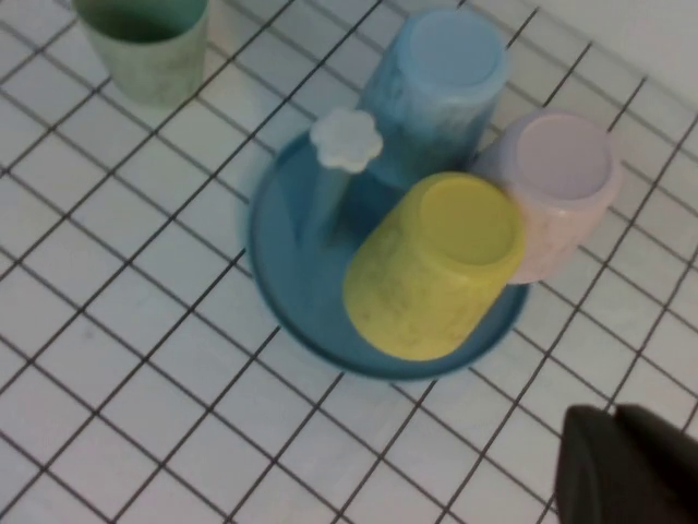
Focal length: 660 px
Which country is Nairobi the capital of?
Nairobi is the capital of Kenya.
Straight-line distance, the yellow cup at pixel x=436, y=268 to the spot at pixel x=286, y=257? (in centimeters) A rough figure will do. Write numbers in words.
Sixteen centimetres.
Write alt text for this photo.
Colourful cups crowd around a blue plate on a white surface with dark grid lines.
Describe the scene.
Upside-down cups in blue, yellow and pale pink are grouped on and around a blue plate, next to a stick-like item with a white flower-shaped top. A greenish cup stands apart near the corner, and everything rests on a white surface with a dark grid. Part of a dark object, likely the gripper, shows at the lower right edge.
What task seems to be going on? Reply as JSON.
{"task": "placing or arranging upside-down cups on a plate"}
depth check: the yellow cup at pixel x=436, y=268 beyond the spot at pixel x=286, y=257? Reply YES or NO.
NO.
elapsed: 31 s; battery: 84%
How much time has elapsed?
The elapsed time is 31 s.
